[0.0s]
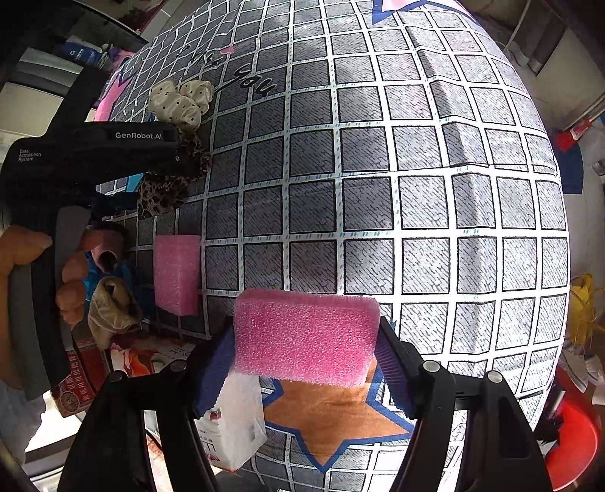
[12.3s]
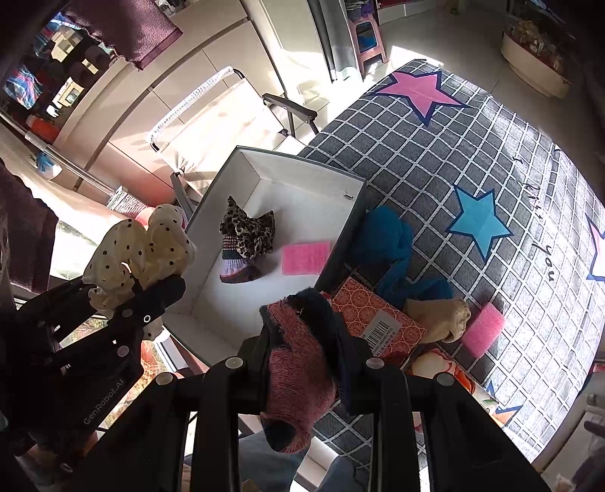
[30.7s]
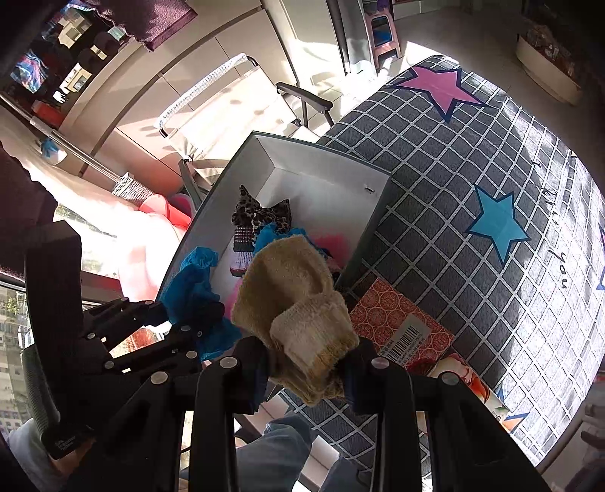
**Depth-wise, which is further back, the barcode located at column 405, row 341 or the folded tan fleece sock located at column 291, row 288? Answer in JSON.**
{"result": "barcode"}

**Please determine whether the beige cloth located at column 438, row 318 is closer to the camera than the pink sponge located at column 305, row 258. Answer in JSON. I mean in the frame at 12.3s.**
{"result": true}

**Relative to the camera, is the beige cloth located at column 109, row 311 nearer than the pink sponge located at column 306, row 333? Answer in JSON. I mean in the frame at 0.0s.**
{"result": false}

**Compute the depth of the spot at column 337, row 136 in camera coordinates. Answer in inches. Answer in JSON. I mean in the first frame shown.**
{"result_in": 6.5}

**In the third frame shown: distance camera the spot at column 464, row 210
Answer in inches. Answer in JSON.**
{"result_in": 11.3}

